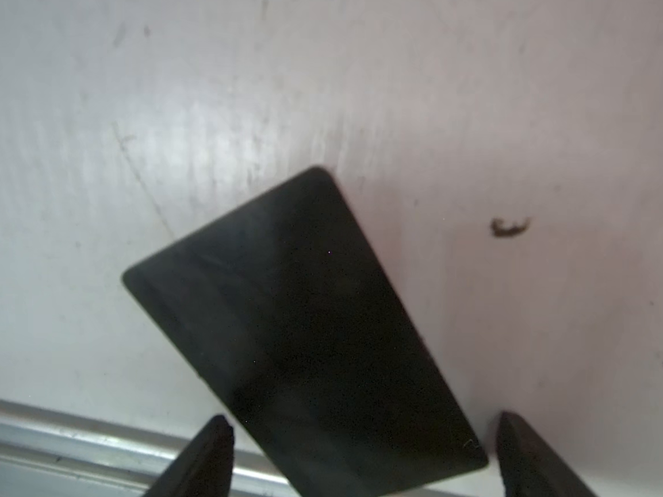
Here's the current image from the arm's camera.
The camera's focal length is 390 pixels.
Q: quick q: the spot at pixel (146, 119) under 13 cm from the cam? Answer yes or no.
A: Yes
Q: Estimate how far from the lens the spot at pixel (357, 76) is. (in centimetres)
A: 6.2 cm
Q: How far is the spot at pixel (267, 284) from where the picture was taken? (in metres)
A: 0.084 m
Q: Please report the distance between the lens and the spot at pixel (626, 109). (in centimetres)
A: 5.7 cm
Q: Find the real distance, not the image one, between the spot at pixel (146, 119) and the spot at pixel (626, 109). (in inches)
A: 3.2 in
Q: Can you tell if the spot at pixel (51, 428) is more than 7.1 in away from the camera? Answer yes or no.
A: No
